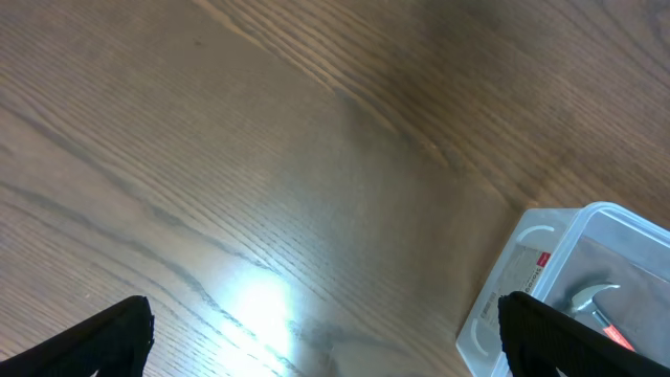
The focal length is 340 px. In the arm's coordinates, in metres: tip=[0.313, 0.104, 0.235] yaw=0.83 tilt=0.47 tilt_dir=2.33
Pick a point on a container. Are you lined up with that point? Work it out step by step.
Container: at (605, 237)
Where the gripper would land: (327, 227)
Offset right in the picture ≈ 0.276 m
Offset up in the picture ≈ -0.005 m
Picture right, in the arm's axes = (cos(yaw), sin(yaw)) = (cos(0.83), sin(0.83)) = (0.675, 0.738)
Picture up, in the arm's axes = (-sin(yaw), cos(yaw)) = (-0.738, 0.675)
Move = offset right × picture right + offset up × picture up = 0.276 × (0.675, 0.738) + (-0.005) × (-0.738, 0.675) = (0.190, 0.200) m
Goal = tip + move = (0.313, 0.104) + (0.190, 0.200) = (0.503, 0.304) m
Distance to move = √(0.190² + 0.200²) = 0.276 m
Lined up (within 0.02 m)? 0.276 ≥ 0.02, so no
